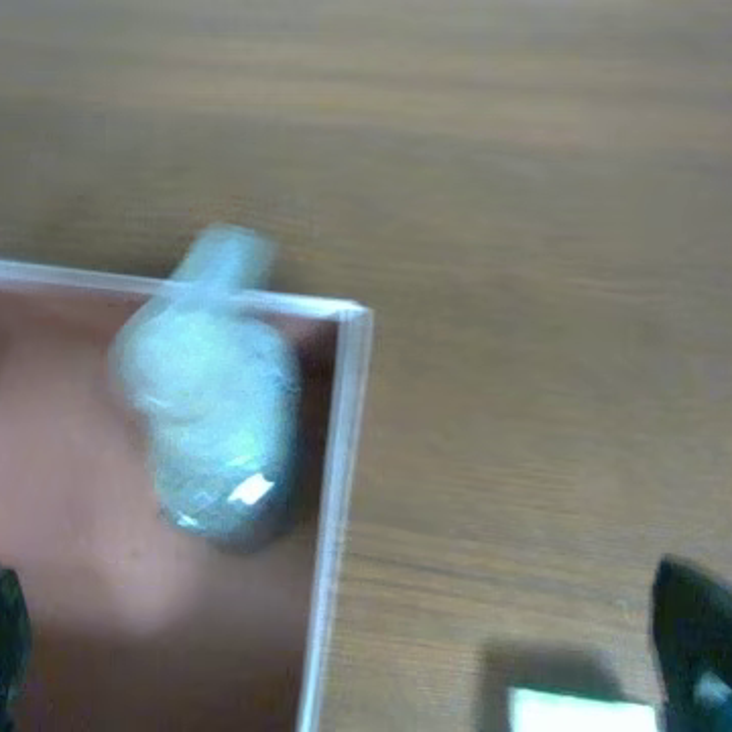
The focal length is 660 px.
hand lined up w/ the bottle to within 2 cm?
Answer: No
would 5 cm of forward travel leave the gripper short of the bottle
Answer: Yes
